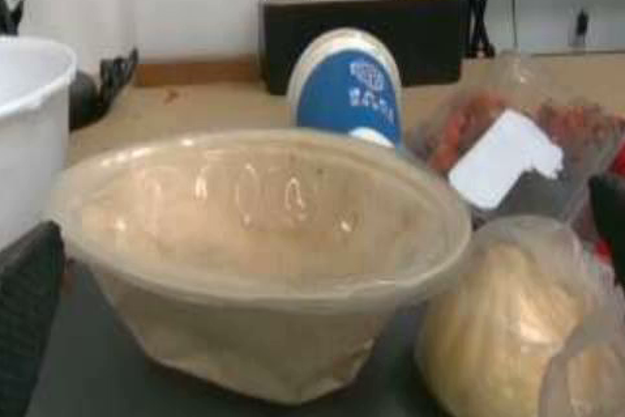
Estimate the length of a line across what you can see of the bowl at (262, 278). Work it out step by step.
True size ~ 12.7 cm
Edge pixels: (259, 129), (266, 400)
Apparent size = sqrt((266 - 259)**2 + (400 - 129)**2) = 271 px
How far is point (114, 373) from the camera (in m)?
0.310
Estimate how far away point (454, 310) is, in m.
0.265
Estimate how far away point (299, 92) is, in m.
0.468
